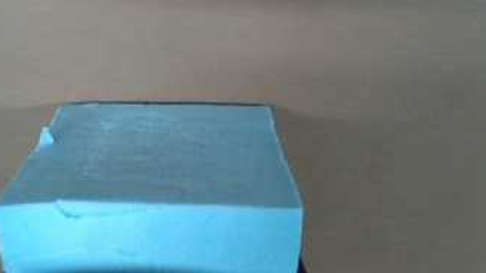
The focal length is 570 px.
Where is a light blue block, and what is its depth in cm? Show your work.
Position in the image: (149, 217)
Edges: (2, 259), (297, 259)
Size in pixels = 297 − 2 = 295 px
Actual size ≈ 6.1 cm
Depth = focal length × actual size ÷ size in pixels = 570 × 6.1 ÷ 295 = 11.8 cm
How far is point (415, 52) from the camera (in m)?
0.16
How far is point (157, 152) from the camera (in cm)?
13.7
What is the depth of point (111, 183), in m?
0.12
